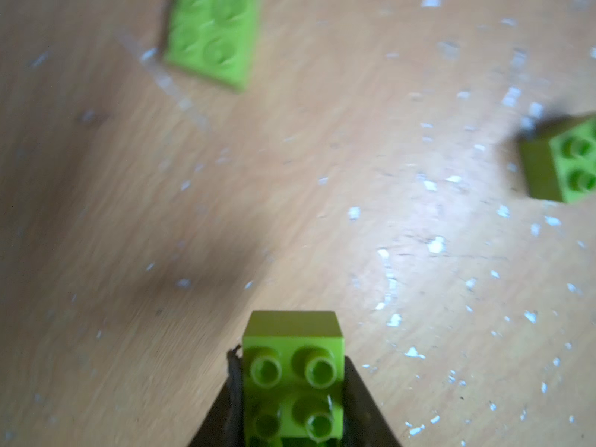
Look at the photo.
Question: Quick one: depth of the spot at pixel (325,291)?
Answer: Roughly 153 millimeters.

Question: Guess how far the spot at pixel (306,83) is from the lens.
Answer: Looks like 130 millimeters.

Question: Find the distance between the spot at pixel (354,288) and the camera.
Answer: Maybe 154 millimeters.

